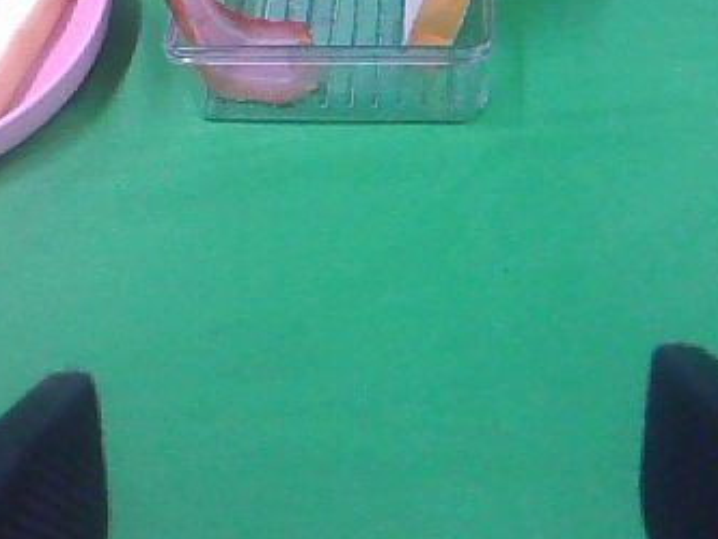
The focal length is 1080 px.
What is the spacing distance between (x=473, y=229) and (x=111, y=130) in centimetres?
16.3

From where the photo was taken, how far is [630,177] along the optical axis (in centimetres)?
43.2

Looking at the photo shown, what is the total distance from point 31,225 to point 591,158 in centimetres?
22.9

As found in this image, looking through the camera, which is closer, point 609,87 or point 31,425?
point 31,425

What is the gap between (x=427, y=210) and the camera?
1.409 feet

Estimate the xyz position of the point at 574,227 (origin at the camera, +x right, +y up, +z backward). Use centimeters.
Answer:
(8.4, 1.7, -42.1)

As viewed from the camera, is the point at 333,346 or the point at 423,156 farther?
the point at 423,156

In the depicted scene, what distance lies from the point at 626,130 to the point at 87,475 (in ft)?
1.211

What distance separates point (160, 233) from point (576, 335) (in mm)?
166

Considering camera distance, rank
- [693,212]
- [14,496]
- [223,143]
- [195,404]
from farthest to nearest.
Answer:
1. [223,143]
2. [693,212]
3. [195,404]
4. [14,496]

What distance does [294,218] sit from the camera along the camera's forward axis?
0.431 m

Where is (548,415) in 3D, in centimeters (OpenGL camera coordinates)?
(6.5, -4.9, -37.8)

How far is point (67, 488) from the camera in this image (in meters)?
0.108

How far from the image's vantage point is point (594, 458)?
369 mm

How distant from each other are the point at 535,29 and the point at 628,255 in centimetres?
12.7

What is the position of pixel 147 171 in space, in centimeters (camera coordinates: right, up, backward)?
(-8.8, 4.1, -44.9)

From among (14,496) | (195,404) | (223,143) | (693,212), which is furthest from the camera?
(223,143)

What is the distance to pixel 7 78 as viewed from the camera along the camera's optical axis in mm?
463

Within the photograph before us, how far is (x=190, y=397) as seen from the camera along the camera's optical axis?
39.1 centimetres

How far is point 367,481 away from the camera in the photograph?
0.370 meters

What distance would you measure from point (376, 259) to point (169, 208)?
0.089m

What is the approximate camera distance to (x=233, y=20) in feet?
1.521
